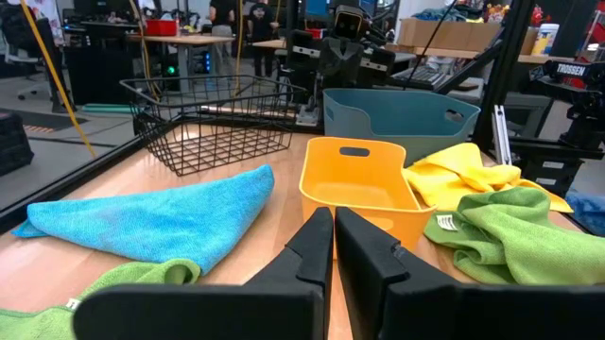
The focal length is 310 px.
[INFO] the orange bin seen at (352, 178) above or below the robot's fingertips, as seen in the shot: above
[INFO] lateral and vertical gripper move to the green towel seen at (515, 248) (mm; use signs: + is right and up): +200, -119
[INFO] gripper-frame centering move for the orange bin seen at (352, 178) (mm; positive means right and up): +65, -121
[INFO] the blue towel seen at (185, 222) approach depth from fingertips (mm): 221
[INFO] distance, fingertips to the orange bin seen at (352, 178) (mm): 392
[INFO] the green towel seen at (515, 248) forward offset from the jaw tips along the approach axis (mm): 163
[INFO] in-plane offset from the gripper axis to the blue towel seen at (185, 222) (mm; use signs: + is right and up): -151, -122
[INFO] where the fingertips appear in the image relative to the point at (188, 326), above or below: above
